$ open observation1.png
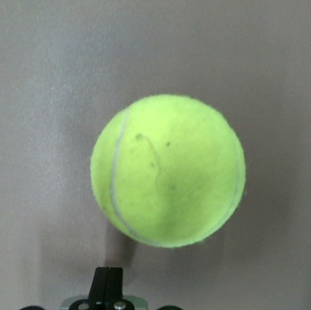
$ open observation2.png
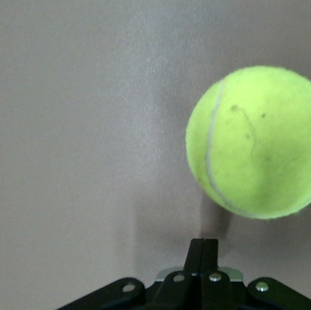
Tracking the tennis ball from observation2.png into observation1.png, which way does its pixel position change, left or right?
left

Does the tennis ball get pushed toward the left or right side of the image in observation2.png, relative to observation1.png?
right

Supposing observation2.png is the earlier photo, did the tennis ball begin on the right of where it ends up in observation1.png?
yes

